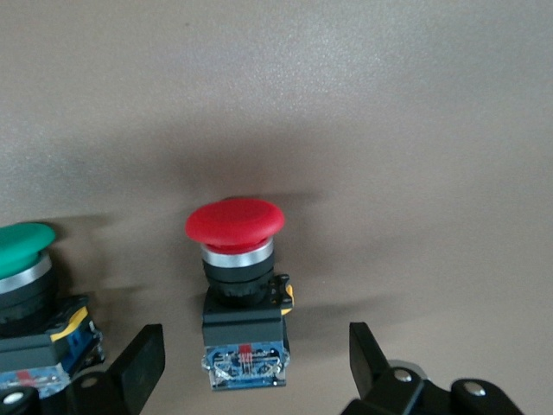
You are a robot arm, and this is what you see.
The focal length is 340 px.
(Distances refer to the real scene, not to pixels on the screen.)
Measured point to point, the point at <484, 73> and the point at <113, 337> are 212 millimeters apart.
Measured from the camera, the point at <436, 151> is 149 millimeters away.
The depth of the point at <454, 358> is 180 millimeters.
